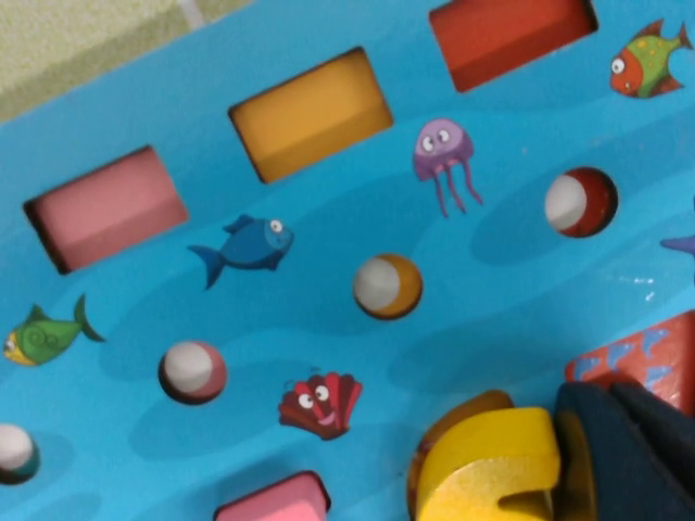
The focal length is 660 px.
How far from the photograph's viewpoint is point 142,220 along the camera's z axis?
0.375ft

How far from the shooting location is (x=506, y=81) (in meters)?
0.11

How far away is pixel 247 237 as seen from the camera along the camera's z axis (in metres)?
0.11

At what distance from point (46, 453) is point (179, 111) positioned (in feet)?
0.22

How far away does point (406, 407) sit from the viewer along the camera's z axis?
0.392 ft

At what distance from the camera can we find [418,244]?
0.11 metres

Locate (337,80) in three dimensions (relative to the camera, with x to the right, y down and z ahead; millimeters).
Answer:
(-2, -31, 109)

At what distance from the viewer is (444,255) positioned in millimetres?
114

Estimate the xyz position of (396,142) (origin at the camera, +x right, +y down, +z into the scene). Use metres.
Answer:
(0.008, -0.021, 0.110)

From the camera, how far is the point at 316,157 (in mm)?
112

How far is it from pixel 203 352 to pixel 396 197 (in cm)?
4.4

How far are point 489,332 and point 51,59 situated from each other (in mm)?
88

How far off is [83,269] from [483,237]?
68mm

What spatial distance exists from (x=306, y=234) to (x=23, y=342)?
0.05 m

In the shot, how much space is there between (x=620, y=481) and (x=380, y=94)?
6.8 cm

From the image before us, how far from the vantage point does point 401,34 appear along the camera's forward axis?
106mm

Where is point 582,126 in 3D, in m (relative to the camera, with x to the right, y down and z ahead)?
(0.038, -0.023, 0.110)

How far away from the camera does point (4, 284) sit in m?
0.11
